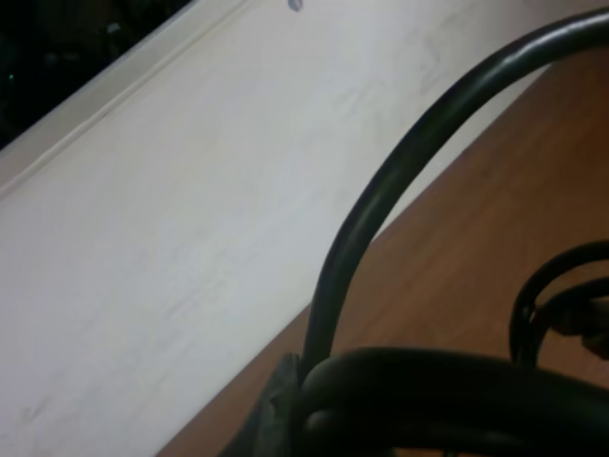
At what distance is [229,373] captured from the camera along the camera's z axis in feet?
1.92

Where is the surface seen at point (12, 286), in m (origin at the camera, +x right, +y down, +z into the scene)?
(-0.299, 0.059, 0.429)

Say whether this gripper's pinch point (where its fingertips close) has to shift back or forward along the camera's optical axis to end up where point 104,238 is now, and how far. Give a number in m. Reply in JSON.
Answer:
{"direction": "forward", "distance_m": 0.359}

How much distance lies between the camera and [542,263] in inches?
17.71

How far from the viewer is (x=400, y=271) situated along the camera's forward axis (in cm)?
55.6

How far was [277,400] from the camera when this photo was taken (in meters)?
0.07

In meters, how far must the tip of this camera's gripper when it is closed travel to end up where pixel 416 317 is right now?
0.42

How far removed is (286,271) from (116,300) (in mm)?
215

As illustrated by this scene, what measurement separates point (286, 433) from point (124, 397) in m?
0.55

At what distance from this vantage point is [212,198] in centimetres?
49.4

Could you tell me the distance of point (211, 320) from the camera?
54.5 centimetres

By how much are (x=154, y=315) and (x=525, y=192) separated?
500 mm

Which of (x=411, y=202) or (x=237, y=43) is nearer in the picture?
(x=237, y=43)

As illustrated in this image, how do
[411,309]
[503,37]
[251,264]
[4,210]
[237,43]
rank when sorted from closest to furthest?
[4,210], [237,43], [411,309], [251,264], [503,37]

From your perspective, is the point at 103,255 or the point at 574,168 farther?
the point at 574,168

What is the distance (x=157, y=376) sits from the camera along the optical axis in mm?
535

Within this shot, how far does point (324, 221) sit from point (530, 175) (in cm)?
28.8

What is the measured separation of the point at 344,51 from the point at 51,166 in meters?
0.35

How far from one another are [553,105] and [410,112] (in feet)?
0.77

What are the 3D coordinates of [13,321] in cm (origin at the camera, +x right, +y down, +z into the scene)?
(-30.4, 9.8, 43.9)

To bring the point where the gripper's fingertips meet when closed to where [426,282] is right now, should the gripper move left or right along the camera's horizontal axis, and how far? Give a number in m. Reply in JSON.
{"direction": "right", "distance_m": 0.154}

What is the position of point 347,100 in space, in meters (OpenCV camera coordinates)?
(0.056, -0.165, 0.534)

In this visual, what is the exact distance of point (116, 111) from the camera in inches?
16.73

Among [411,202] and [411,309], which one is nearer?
[411,309]

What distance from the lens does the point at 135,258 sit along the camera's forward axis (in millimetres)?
475

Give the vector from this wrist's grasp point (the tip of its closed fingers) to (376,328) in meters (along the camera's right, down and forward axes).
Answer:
(0.088, 0.091, 0.419)

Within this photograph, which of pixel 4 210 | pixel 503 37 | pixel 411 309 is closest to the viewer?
pixel 4 210
